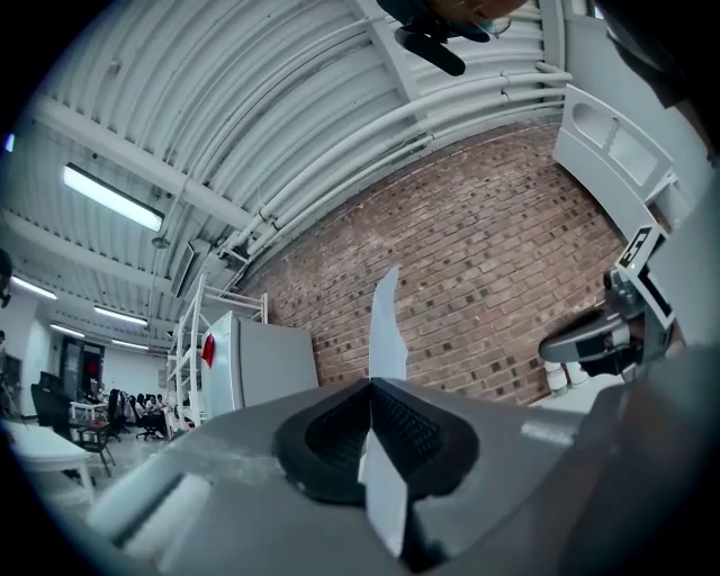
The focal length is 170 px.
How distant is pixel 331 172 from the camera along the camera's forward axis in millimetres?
1196

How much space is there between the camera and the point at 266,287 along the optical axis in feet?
5.435

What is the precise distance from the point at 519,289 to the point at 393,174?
1.219m

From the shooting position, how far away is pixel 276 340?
836 millimetres

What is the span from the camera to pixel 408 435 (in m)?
0.069

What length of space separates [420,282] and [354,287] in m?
0.418

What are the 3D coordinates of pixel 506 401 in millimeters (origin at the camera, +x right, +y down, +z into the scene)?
(645, 495, 549)

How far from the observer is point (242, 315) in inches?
55.30

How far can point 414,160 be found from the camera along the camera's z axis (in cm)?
116.1

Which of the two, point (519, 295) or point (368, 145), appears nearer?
point (519, 295)

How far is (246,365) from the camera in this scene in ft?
2.084

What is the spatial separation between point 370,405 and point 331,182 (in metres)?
1.440

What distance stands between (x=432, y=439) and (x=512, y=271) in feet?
3.153

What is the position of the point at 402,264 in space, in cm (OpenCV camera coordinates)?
(22.7, -15.8, 98.4)

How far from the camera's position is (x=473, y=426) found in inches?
1.88

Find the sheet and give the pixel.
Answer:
(387, 327)

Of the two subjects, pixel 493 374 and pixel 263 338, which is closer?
pixel 493 374
